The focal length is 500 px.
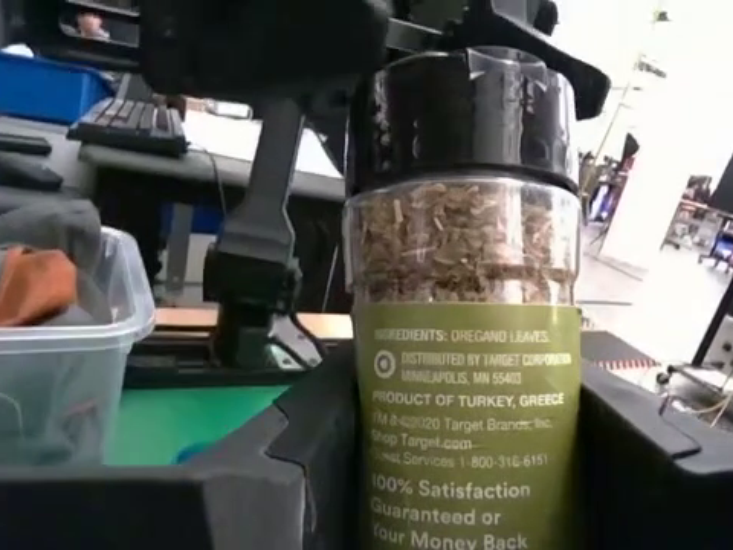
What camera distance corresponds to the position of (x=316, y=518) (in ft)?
0.22

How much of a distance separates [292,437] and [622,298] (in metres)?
4.72

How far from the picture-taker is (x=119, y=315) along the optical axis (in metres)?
0.33

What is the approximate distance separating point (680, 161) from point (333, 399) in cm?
543.2

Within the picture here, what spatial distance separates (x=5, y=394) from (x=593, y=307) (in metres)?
4.08

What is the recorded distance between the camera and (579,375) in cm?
8.2

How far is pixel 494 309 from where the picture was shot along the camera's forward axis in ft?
0.25

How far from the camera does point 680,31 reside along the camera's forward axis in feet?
13.52

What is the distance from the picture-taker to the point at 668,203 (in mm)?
4601

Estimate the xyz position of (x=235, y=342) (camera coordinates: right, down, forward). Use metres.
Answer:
(-0.129, 0.068, 0.507)

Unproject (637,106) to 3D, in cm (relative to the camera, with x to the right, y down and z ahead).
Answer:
(264.7, -165.0, 463.8)

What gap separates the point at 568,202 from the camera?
0.08 m

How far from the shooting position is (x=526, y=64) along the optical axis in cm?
8.0

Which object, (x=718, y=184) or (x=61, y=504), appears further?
(x=718, y=184)

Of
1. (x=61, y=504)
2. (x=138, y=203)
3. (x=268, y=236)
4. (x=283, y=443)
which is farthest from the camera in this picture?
(x=138, y=203)

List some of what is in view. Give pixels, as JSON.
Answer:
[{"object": "clear oregano jar", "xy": [463, 291]}]

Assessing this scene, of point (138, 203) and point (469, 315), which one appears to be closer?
point (469, 315)

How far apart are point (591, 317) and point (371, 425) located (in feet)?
12.96
